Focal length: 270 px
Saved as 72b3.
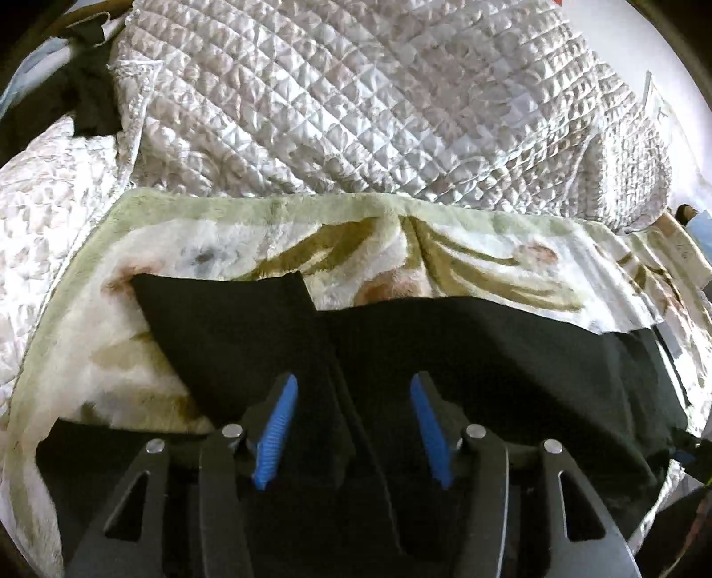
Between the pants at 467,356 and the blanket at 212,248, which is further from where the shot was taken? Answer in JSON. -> {"estimate": "blanket"}
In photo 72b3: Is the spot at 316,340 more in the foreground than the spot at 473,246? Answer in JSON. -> {"estimate": true}
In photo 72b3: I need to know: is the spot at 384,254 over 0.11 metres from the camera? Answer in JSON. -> {"estimate": true}
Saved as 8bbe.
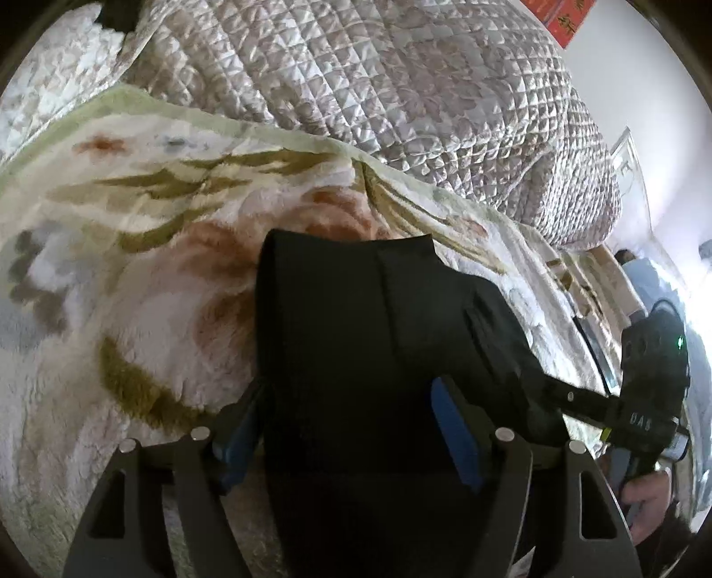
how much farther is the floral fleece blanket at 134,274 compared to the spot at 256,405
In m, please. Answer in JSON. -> {"estimate_m": 0.026}
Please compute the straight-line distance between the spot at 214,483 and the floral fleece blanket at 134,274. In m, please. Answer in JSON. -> {"estimate_m": 0.120}
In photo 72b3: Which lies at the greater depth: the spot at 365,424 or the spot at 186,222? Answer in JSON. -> {"estimate": "spot at 186,222"}
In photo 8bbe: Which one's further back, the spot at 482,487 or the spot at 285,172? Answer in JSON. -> {"estimate": "spot at 285,172"}
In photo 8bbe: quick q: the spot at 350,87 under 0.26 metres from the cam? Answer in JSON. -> {"estimate": false}
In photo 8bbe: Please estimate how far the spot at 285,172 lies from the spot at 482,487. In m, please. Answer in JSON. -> {"estimate_m": 0.278}
